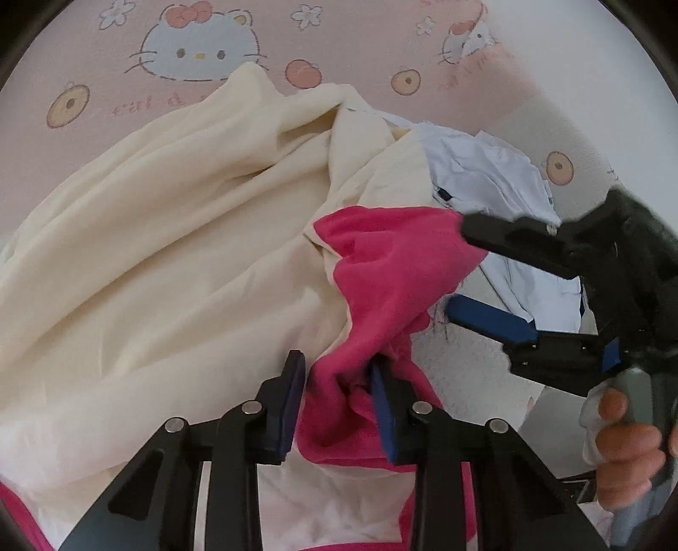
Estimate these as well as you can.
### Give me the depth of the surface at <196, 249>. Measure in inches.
5.9

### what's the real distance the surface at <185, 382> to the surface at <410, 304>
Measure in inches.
4.4

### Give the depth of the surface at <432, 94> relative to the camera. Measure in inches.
15.4

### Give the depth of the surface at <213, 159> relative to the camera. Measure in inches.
6.1

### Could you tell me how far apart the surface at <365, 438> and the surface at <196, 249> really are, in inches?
5.8

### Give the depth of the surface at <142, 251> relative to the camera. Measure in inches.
5.1

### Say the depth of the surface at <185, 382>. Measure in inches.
4.2

